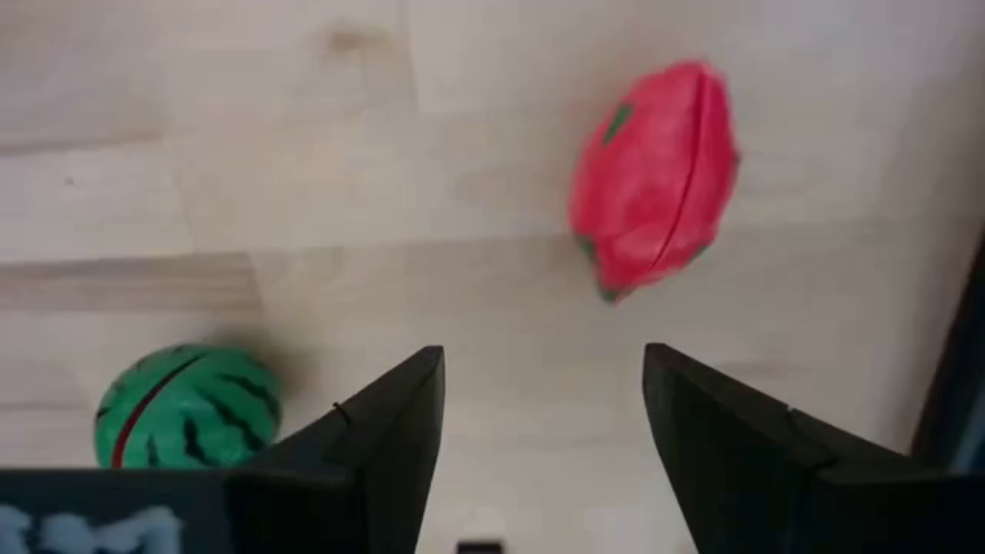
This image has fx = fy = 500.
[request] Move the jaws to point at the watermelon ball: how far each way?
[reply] left by 12 centimetres, then down by 5 centimetres
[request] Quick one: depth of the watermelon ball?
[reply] 17 centimetres
